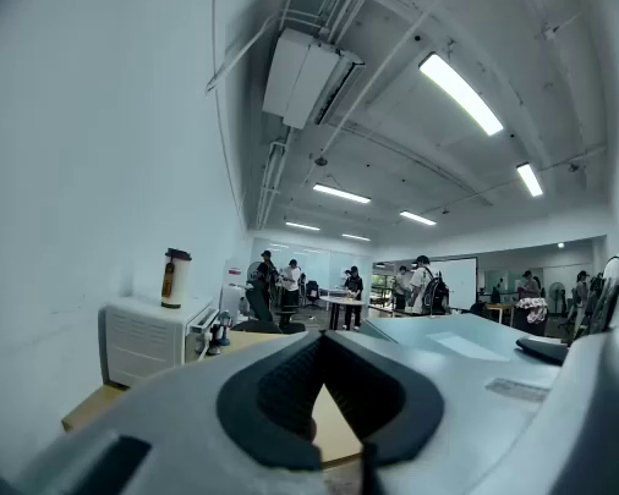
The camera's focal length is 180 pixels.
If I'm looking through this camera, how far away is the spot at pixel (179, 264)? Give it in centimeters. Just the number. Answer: 52.9
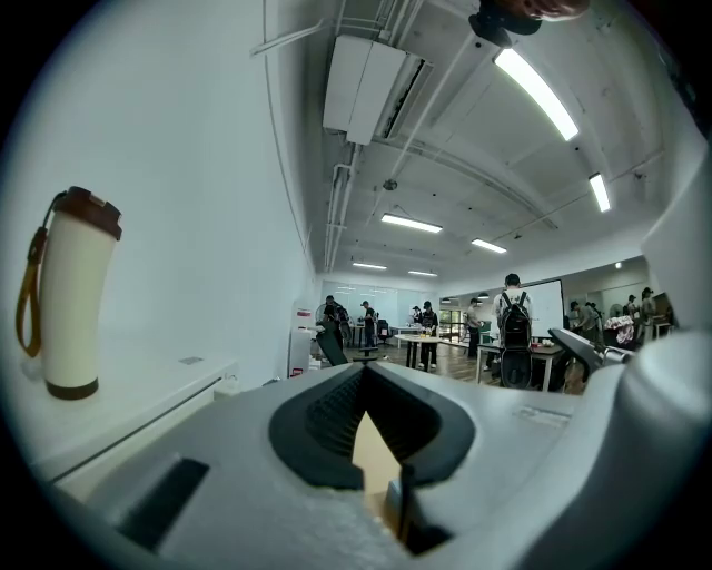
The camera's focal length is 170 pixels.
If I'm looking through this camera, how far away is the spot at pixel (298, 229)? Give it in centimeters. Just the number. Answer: 215.6
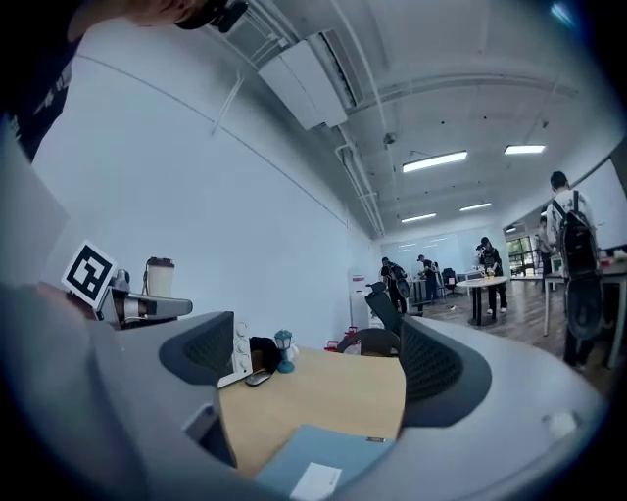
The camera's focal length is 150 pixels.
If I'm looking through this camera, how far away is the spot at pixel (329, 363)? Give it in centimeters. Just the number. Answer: 58.3
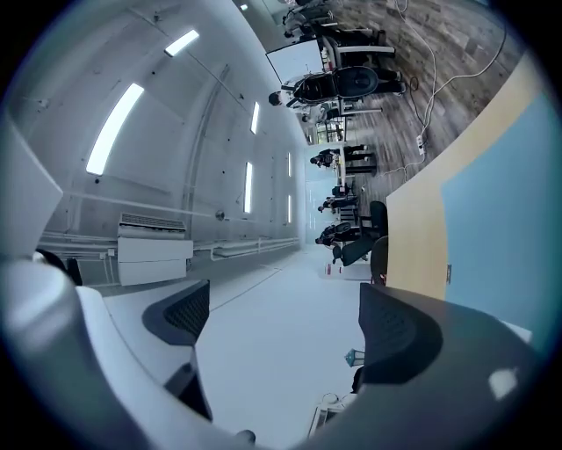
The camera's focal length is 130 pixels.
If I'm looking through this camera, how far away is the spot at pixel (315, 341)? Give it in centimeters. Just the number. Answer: 80.9
